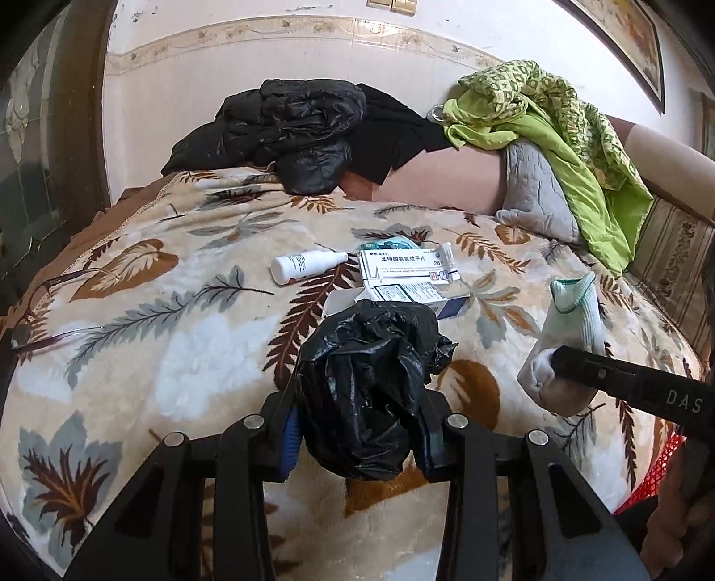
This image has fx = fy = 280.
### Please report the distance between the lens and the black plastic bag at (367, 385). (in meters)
0.081 m, roughly.

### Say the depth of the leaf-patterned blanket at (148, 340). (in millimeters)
About 194 mm from the camera.

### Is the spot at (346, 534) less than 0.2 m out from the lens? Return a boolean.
true

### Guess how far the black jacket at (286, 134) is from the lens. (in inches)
20.6 in from the camera.

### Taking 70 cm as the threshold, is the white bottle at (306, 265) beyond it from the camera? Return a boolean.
false

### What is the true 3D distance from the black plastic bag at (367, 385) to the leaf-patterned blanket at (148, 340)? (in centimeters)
Somewhere around 22.2 cm.

